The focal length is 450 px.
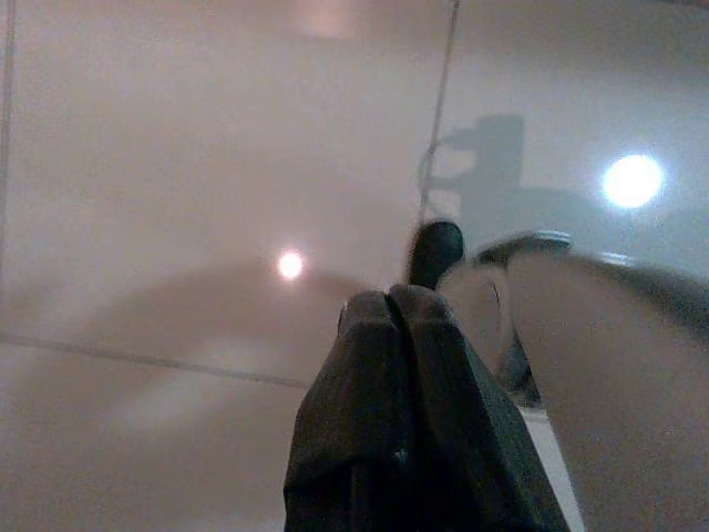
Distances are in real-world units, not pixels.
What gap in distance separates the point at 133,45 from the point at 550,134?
0.542 metres

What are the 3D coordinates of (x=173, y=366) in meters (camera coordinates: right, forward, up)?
(-0.251, 0.614, -0.137)

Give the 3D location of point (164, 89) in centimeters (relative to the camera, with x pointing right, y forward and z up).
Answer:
(-24.6, 57.3, 22.5)

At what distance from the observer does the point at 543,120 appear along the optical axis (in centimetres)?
58.1

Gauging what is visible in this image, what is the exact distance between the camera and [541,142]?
58.3cm

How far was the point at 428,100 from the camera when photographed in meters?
0.578

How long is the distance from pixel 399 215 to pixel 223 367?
31.2cm

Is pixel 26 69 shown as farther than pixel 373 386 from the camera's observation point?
Yes

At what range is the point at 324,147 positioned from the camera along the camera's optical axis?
0.585 metres

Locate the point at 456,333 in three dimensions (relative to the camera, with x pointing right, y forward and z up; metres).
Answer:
(0.016, 0.075, -0.011)

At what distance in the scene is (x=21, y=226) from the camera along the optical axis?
59.5 centimetres

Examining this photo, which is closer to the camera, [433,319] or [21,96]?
[433,319]

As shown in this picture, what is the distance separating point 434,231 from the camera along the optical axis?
1.908 ft

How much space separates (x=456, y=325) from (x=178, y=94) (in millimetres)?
599

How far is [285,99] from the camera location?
22.69 inches

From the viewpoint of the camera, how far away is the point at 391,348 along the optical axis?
72 millimetres

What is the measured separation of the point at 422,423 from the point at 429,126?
56.4 centimetres

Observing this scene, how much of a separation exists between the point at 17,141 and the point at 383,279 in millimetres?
508

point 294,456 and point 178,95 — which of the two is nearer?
point 294,456

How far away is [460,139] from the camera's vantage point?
22.99 inches

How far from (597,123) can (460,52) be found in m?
0.201
